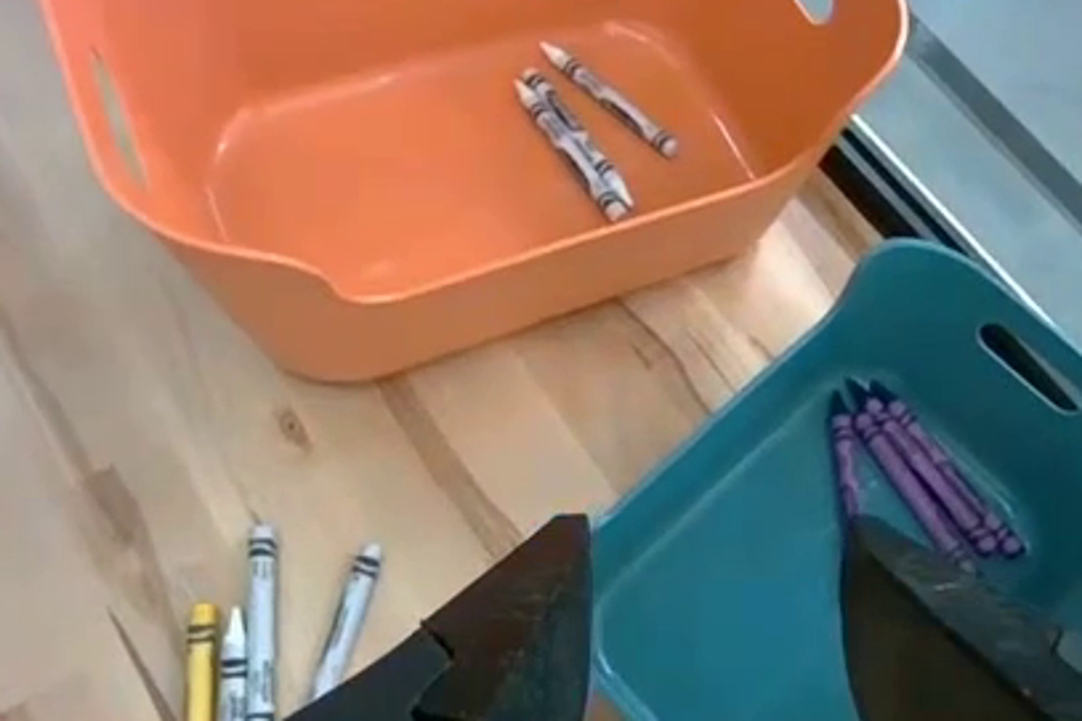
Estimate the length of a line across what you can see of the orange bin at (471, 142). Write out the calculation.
Actual size ≈ 23.7 cm
Edges: (91, 163), (817, 163)
Size in pixels = 817 - 91 = 726 px
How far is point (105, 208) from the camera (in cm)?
36.5
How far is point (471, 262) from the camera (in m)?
0.375
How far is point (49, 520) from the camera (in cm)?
30.8
